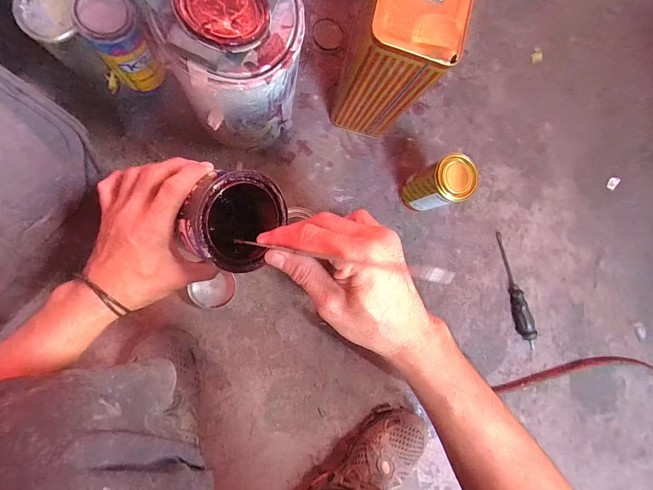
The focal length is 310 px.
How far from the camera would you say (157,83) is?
1.553ft

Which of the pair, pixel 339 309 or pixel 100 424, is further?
pixel 339 309

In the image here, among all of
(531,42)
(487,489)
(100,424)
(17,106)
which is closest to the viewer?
(100,424)

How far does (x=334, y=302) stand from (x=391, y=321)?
1.73 inches

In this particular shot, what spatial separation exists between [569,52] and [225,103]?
2.187 ft

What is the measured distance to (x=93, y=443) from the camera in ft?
0.41

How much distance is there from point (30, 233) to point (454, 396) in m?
0.49

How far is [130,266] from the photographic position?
28.7 centimetres

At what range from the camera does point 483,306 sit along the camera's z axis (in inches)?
23.46

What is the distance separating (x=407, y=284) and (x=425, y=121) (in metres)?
0.44

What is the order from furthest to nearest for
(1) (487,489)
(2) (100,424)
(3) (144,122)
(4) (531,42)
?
(4) (531,42), (3) (144,122), (1) (487,489), (2) (100,424)

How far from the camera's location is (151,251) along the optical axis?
0.959ft

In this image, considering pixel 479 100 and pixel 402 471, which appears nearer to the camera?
pixel 402 471

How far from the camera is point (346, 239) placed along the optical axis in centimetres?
22.5

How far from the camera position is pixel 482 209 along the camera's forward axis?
597 mm

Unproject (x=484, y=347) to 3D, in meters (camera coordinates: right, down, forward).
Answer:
(0.307, 0.199, 0.594)

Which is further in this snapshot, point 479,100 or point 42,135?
point 479,100

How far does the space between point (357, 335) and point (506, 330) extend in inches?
19.66

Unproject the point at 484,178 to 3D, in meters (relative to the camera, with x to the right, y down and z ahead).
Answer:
(0.312, -0.132, 0.604)

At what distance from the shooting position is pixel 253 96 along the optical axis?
0.35 meters

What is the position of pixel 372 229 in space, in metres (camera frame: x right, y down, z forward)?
(0.036, -0.012, 0.240)

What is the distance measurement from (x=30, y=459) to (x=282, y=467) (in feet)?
1.69

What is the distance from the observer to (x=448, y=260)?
593mm
